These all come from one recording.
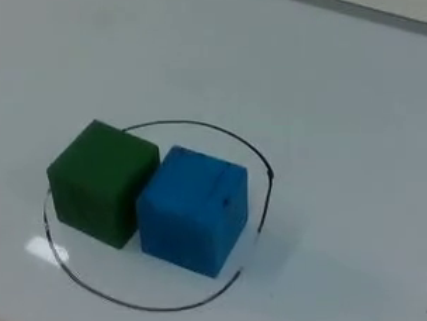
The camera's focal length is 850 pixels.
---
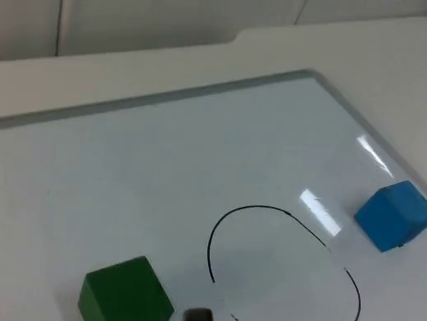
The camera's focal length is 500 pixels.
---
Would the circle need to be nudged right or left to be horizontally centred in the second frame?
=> Left.
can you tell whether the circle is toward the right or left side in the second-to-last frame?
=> Left.
